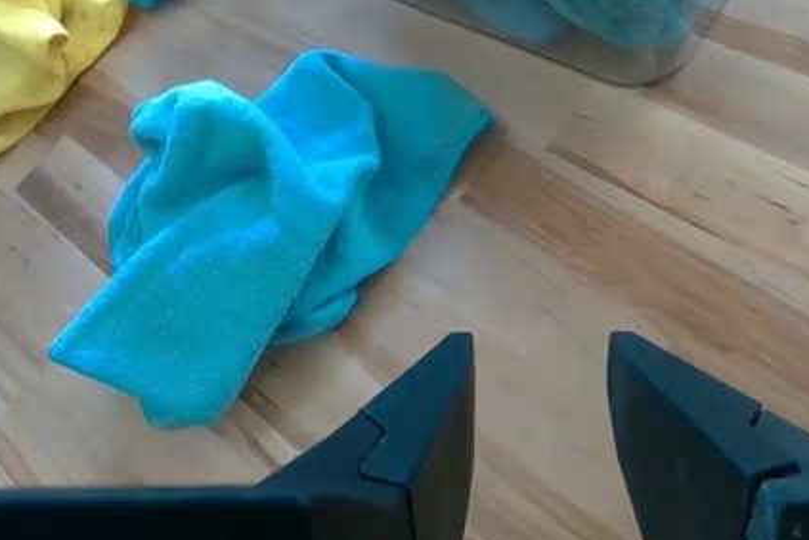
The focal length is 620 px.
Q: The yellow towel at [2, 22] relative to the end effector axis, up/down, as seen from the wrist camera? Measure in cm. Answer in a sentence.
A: The gripper's vertical error to the yellow towel at [2, 22], expressed in its own frame, is 5.6 centimetres up.
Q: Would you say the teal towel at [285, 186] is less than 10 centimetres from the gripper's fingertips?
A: no
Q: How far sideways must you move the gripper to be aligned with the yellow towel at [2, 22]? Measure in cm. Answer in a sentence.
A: The side offset from the fingertips to the yellow towel at [2, 22] works out to 30.9 centimetres to the left.
